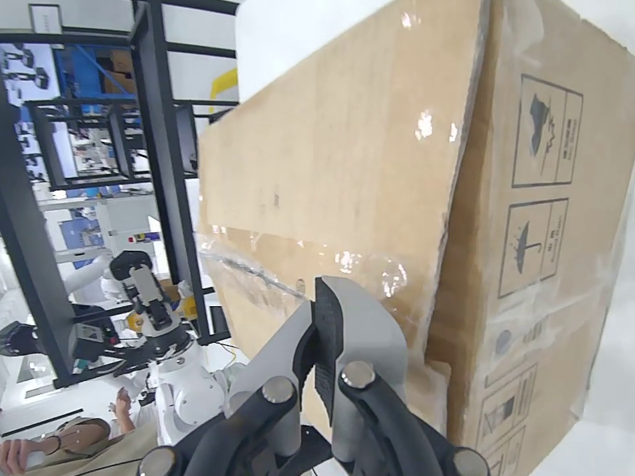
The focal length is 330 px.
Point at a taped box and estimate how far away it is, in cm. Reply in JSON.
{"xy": [449, 158], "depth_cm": 10.5}
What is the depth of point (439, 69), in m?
0.10
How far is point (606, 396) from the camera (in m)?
0.22
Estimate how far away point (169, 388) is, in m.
0.49
